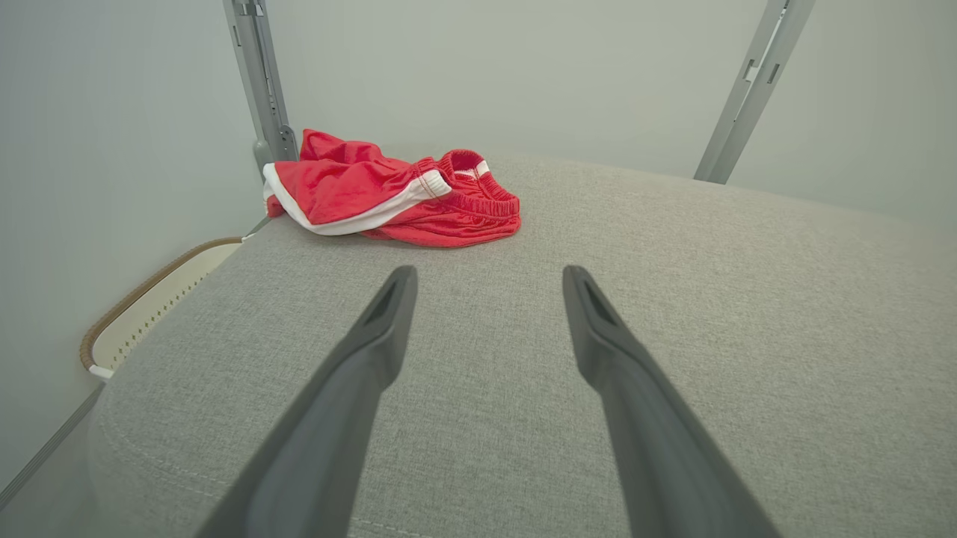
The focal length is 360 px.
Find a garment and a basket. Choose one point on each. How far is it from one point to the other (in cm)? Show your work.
Garment: at (430, 202), depth ≈ 32.1 cm
Basket: at (111, 338), depth ≈ 47.8 cm
Gap in the image plane ≈ 49.1 cm
Depth gap = 47.8 − 32.1 = 15.7 cm
Total distance = √(gap in the image plane² + depth gap²) = √(49.1² + 15.7²) = 51.5 cm
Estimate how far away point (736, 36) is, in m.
0.638
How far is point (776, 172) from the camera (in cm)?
75.6
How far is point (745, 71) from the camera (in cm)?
66.5
